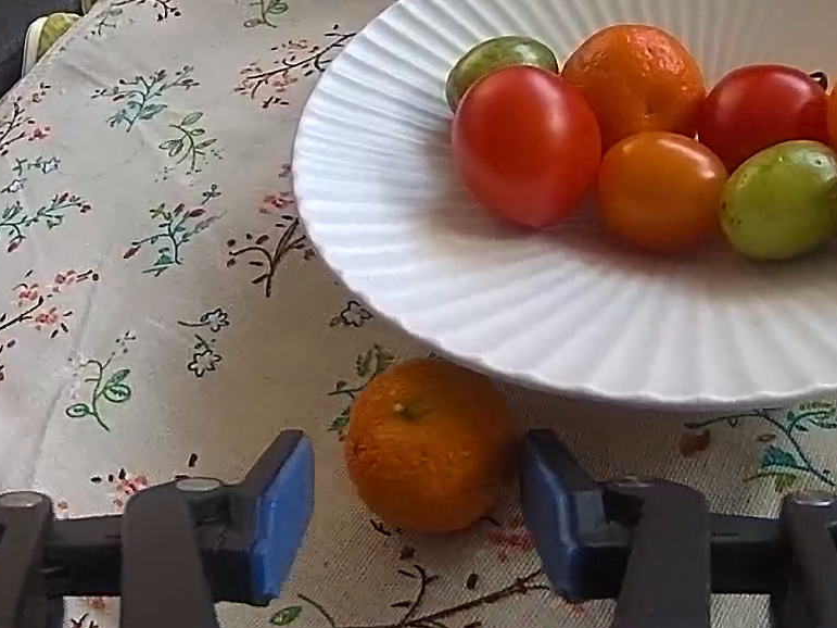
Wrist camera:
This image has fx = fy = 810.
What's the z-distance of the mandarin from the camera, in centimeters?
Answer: 14.3 centimeters.
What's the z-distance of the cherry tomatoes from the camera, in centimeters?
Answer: 19.2 centimeters.
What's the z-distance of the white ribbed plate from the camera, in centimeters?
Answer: 14.9 centimeters.
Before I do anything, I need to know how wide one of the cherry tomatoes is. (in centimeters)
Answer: 3.8 centimeters.
